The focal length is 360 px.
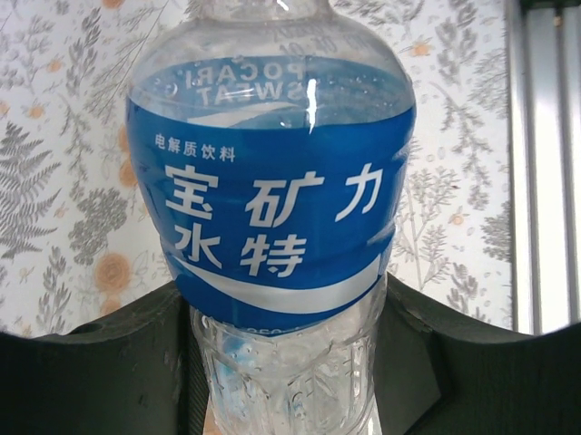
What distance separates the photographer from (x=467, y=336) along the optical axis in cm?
6.7

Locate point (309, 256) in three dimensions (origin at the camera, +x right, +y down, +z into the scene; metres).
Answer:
(0.004, 0.007, 0.063)

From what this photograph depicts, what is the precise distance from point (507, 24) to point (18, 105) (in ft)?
1.74

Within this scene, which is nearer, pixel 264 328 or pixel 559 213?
pixel 264 328

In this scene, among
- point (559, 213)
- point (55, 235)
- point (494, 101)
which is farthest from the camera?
point (55, 235)

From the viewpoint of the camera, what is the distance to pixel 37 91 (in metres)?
0.41

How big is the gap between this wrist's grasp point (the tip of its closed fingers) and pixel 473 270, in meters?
0.23

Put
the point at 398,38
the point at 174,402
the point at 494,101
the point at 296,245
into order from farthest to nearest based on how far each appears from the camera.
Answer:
the point at 398,38 > the point at 494,101 > the point at 174,402 > the point at 296,245

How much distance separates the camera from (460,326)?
7.5 cm

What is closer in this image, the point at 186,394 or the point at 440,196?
the point at 186,394

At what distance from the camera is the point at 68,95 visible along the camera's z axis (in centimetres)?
40.1

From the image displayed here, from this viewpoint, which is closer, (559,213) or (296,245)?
(296,245)

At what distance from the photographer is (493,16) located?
34.1 centimetres

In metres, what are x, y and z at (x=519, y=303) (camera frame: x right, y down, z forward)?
(0.201, 0.074, 0.305)

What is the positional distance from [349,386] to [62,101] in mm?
447

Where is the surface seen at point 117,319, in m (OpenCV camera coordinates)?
(-0.039, 0.023, 0.082)

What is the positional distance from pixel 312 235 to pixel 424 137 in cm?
31.1

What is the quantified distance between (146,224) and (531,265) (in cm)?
36.4

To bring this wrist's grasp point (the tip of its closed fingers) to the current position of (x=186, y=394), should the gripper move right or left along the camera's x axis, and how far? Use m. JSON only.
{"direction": "left", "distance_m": 0.029}

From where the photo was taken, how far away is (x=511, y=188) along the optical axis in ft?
1.04

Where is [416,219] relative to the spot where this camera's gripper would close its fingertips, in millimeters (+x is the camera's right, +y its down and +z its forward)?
(117, -17, 177)

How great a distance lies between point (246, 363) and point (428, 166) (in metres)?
0.30

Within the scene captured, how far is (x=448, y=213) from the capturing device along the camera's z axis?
1.059 feet

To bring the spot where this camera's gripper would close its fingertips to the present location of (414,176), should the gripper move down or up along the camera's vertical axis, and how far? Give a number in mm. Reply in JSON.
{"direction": "up", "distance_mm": 58}

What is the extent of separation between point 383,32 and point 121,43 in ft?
0.95

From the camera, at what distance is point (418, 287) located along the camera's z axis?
1.047 feet

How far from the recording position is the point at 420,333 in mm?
71
